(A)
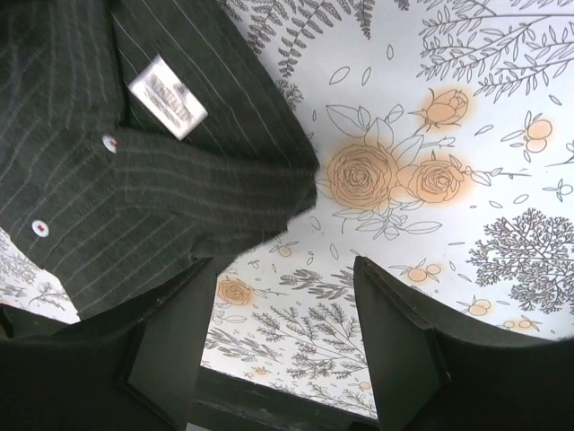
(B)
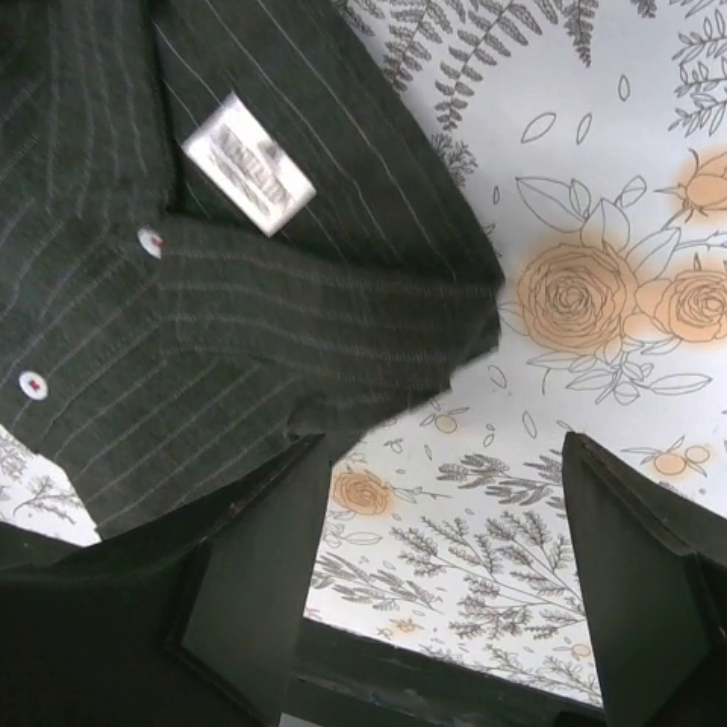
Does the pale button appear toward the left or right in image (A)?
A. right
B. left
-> B
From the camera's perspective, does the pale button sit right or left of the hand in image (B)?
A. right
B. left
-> B
